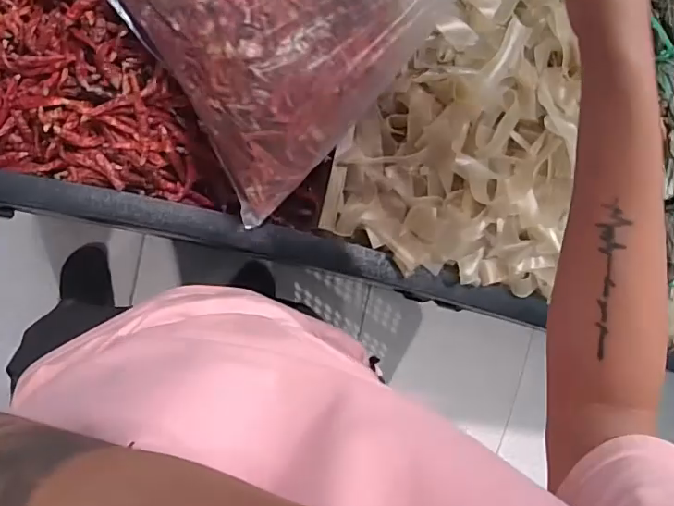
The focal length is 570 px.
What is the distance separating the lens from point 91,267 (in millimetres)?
1298

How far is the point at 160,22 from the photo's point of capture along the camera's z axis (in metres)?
0.388

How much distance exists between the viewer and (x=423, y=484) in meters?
0.225

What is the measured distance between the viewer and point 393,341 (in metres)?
1.574

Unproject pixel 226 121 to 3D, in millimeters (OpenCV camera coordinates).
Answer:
(-79, -101, 420)

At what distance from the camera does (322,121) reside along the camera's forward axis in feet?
1.393

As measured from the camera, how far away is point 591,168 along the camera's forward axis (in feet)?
1.074

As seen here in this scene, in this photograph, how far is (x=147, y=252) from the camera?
1318 mm

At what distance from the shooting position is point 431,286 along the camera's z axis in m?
0.588

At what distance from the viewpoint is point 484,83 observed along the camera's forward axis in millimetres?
505

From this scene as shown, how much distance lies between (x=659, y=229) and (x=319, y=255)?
1.054ft

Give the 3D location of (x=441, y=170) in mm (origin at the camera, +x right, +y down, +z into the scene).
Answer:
(103, -79, 536)

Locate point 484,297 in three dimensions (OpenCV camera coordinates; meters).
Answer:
(0.168, 0.044, 0.621)
